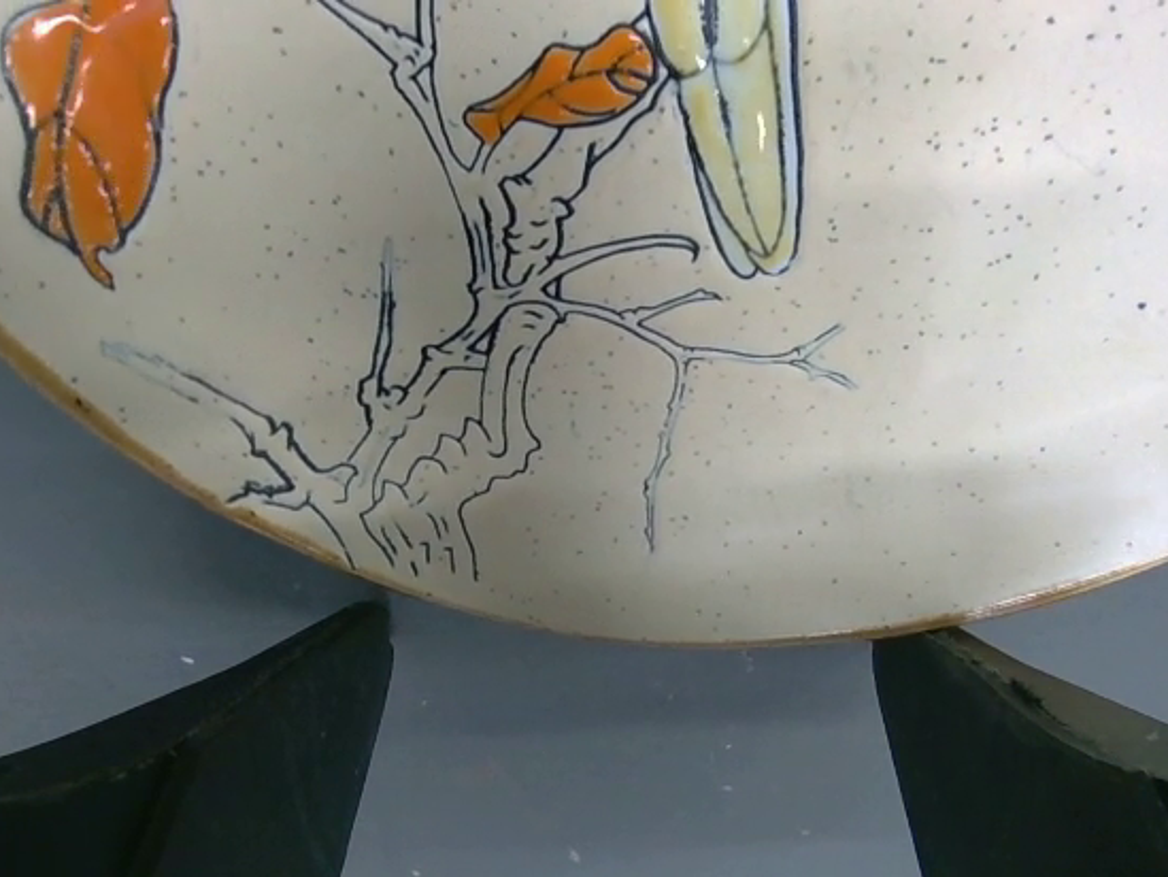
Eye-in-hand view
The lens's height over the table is 11.6 centimetres.
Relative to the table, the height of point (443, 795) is 0.0 centimetres.
